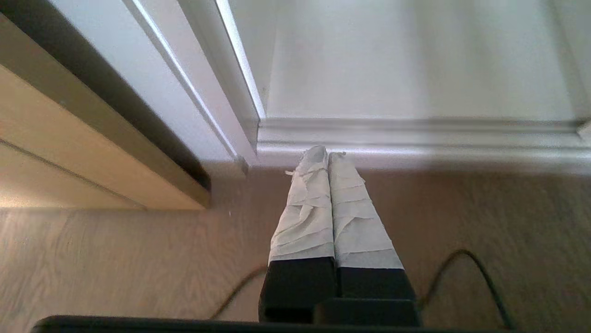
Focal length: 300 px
Question: From this vantage point, how far off is the spot at pixel (510,170), in cm?
Answer: 75.6 cm.

Question: Please tell me the depth of the spot at pixel (194,252) as seen from the camera. I need it in cm.
Answer: 73.4 cm.

Question: Give me the range from the camera to the spot at pixel (496,206). I need it in cm.
Answer: 73.1 cm.

Question: Checking: how far is the spot at pixel (496,206) from the spot at pixel (473,298), in cm?
Answer: 23.0 cm.

Question: I want the one farther from the camera, the spot at pixel (473,301) or the spot at pixel (473,71).
Answer: The spot at pixel (473,71).

Question: What's the camera's distance to the spot at pixel (496,283), in cm?
Answer: 66.3 cm.

Question: I'd like to know the distance between the spot at pixel (194,252) and the spot at pixel (473,301). I need it in cm.
Answer: 65.0 cm.

Question: What's the depth of the spot at pixel (473,298) in this frame, in cm?
Answer: 65.5 cm.

